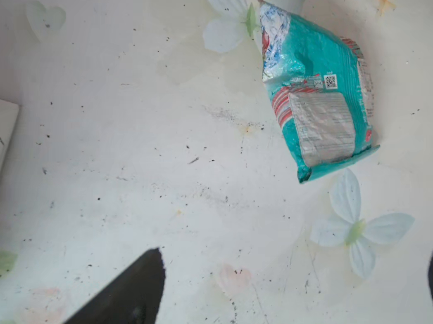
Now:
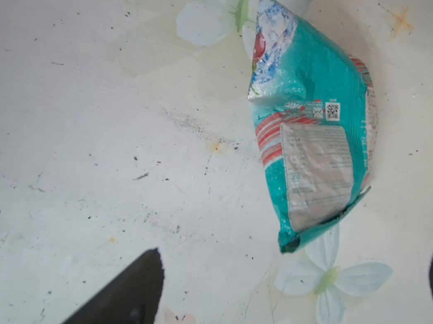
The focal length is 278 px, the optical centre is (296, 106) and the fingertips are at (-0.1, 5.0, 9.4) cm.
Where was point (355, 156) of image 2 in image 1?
[355, 114]
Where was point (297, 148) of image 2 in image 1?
[303, 110]
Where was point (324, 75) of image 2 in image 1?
[319, 53]
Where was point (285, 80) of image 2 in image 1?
[288, 62]
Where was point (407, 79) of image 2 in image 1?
[398, 49]
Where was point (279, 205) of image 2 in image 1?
[294, 150]
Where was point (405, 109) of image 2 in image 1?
[401, 75]
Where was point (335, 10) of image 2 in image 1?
[326, 4]
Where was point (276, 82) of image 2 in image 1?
[281, 65]
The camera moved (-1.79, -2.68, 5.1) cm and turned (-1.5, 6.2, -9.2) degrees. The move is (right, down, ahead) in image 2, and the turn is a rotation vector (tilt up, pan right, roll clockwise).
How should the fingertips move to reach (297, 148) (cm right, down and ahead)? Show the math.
In image 1: (303, 110)
Lens distortion: small
Without the rotation = (303, 110) rotated by (1.5, -6.2, 9.2) degrees = (273, 101)
Parallax in y = 101 − 148 = -47 px
Pixels from centre = 101 − 106 = -5 px
Depth = (focal length × move down − pixels from centre × move ahead) / parallax = (278 × (-2.68) − (-5) × 5.1) / (-47) = (-745.04 − (-25.5)) / (-47) = -719.54 / (-47) = 15.3 cm
Right of the camera = (x − centre x) × depth / focal length = (297 − 296) × 15.3 / 278 = 0.1 cm
Down from the camera = (y − centre y) × depth / focal length = (148 − 106) × 15.3 / 278 = 2.3 cm
Offset = (right, down, depth) − fingertips = (0.1, 2.3, 15.3) − (-0.1, 5.0, 9.4) = (0.2, -2.7, 5.9) cm
If I closed now, would that point be between the fingertips? no
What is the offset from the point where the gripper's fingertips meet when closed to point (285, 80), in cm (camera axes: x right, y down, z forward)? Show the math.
In image 1: (288, 62)
Lens distortion: small
Without the rotation = (288, 62) rotated by (1.5, -6.2, 9.2) degrees = (266, 51)
Parallax in y = 51 − 80 = -29 px
Pixels from centre = 51 − 106 = -55 px
Depth = (focal length × move down − pixels from centre × move ahead) / parallax = (278 × (-2.68) − (-55) × 5.1) / (-29) = (-745.04 − (-280.5)) / (-29) = -464.54 / (-29) = 16.0 cm
Right of the camera = (x − centre x) × depth / focal length = (285 − 296) × 16.0 / 278 = -0.6 cm
Down from the camera = (y − centre y) × depth / focal length = (80 − 106) × 16.0 / 278 = -1.5 cm
Offset = (right, down, depth) − fingertips = (-0.6, -1.5, 16.0) − (-0.1, 5.0, 9.4) = (-0.5, -6.5, 6.6) cm
If I closed now, would that point be between the fingertips? no
